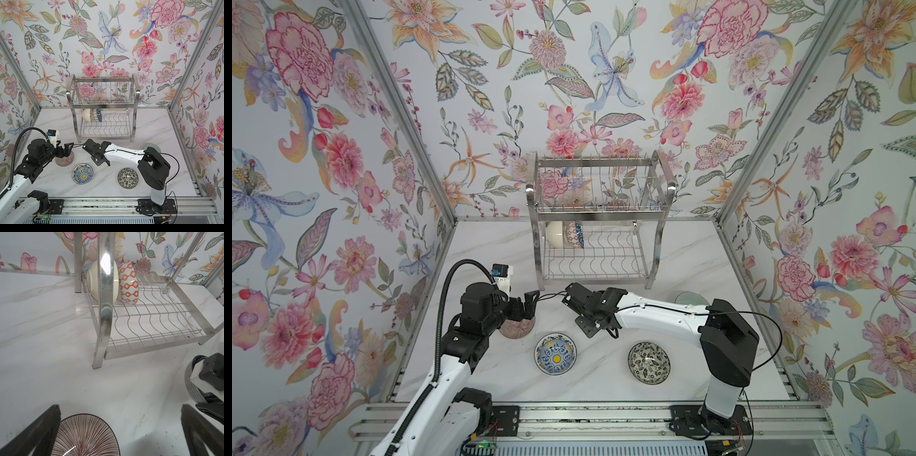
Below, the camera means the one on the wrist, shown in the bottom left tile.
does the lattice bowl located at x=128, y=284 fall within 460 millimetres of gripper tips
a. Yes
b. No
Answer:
a
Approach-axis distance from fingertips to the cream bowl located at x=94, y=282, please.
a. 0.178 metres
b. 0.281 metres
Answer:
b
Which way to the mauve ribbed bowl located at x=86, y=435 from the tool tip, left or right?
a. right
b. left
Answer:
b
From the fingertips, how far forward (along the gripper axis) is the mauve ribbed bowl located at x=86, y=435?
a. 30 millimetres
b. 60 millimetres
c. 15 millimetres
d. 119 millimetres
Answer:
b
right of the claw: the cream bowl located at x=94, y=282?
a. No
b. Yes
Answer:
a
